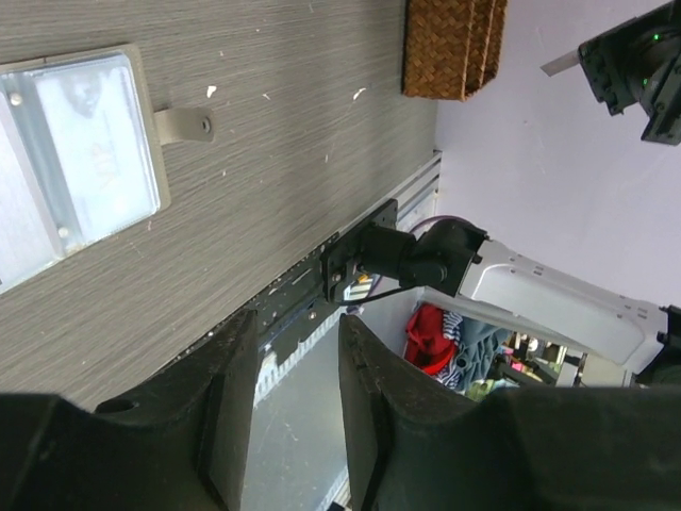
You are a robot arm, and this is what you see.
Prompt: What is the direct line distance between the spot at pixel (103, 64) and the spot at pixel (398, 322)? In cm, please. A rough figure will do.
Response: The distance separating the spot at pixel (103, 64) and the spot at pixel (398, 322) is roughly 70 cm.

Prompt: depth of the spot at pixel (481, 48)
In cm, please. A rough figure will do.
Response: Looking through the camera, the spot at pixel (481, 48) is about 63 cm away.

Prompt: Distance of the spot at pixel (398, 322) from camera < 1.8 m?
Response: yes

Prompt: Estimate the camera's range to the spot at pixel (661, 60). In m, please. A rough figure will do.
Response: The distance between the lens and the spot at pixel (661, 60) is 0.37 m.

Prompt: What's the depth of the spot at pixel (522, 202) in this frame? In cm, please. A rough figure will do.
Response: Along the camera's viewing axis, the spot at pixel (522, 202) is 81 cm out.

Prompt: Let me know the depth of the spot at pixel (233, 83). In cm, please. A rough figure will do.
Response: The camera is separated from the spot at pixel (233, 83) by 34 cm.

